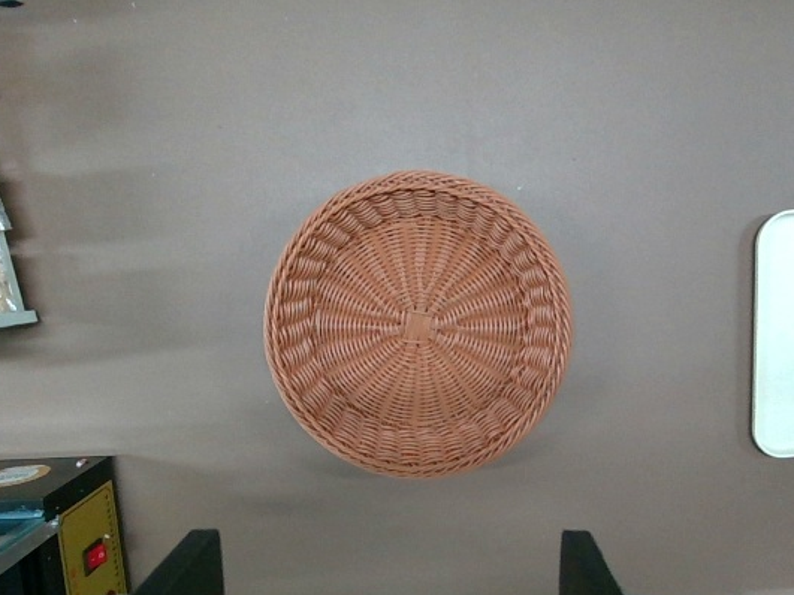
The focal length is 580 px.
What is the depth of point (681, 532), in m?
0.652
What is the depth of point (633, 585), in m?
0.659
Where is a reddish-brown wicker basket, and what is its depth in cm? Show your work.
Position in the image: (420, 310)
Edges: (265, 324), (570, 324)
Apparent size = 570 − 265 = 305 px
Real size ≈ 29.0 cm
Distance from the camera = focal length × real size / apparent size = 580 × 29.0 / 305 = 55.1 cm
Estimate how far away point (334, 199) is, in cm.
53.3
